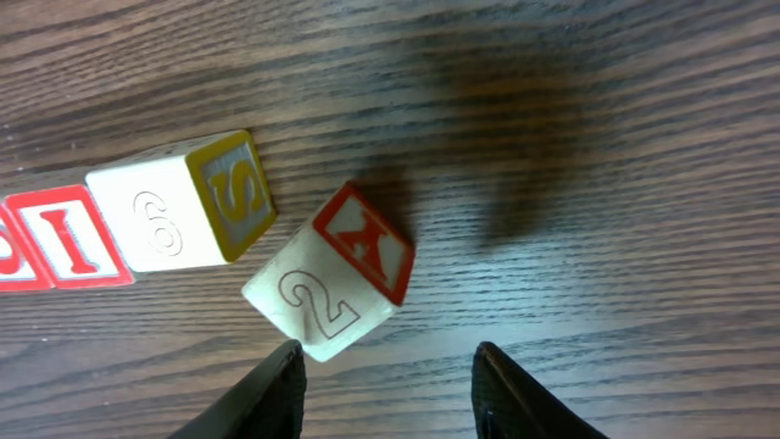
Q1. if the pale block @ (x=183, y=195) stays where it is, does the gripper have to go left to line up with it?
A1. Yes.

Q2. When the pale block @ (x=183, y=195) is moved to the red-lettered block @ (x=22, y=272), is the motion up or down in the image?
A2. Down.

Q3. Say the robot moves its gripper 4 centimetres forward in the direction it's pointing. Would the fingertips end up short of where they'd be level with the red-bordered block @ (x=57, y=218)?
A3. No.

Q4. The red-lettered block @ (x=22, y=272) stays where it is. Does the pale block @ (x=183, y=195) need to be moved left or right to reach it?
A4. Left.

Q5. Is the pale block @ (x=183, y=195) to the right of the red-bordered block @ (x=57, y=218) or to the left of it, in the image?
A5. Right.

